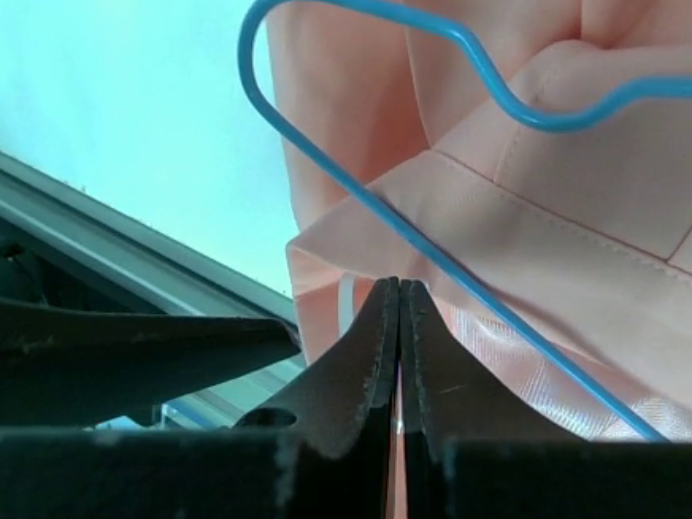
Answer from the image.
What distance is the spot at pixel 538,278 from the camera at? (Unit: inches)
5.3 inches
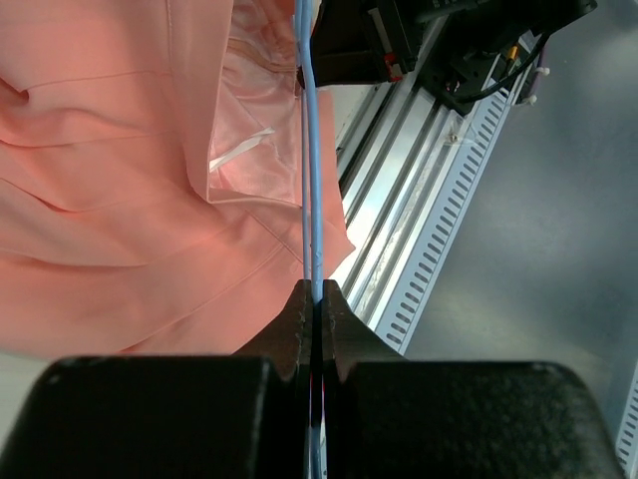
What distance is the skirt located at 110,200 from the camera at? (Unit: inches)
10.3 inches
